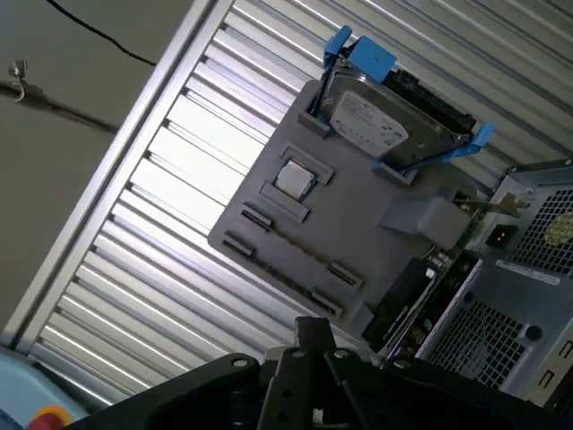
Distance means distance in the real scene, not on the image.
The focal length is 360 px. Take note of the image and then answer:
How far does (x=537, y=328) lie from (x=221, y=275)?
282 millimetres

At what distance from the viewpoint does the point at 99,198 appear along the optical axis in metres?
0.384

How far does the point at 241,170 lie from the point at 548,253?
28.7 cm

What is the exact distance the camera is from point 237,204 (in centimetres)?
37.1

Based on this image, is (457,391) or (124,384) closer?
(457,391)

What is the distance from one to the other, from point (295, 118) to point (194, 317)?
0.240 meters

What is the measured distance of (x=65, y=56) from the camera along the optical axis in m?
1.069

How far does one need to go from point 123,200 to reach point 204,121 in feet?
0.401

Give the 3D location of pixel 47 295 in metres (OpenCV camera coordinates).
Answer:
(-0.264, 0.084, 0.386)

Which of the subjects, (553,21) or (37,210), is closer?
(553,21)

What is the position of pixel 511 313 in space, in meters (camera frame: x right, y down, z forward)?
(0.164, 0.069, 0.256)

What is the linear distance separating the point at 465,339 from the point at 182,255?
0.926 ft

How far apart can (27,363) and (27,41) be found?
1097mm

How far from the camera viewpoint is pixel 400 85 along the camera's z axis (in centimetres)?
22.2

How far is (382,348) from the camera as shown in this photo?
310mm

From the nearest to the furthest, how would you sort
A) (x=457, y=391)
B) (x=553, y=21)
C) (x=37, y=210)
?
(x=457, y=391) < (x=553, y=21) < (x=37, y=210)

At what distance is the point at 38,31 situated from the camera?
1071mm

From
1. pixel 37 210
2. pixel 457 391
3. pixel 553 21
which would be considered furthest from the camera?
pixel 37 210

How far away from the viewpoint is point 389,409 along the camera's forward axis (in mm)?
80

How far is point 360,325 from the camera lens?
1.199 feet

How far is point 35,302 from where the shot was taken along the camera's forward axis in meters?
0.386

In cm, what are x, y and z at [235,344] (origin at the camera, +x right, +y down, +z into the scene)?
(-5.7, 13.7, 38.7)
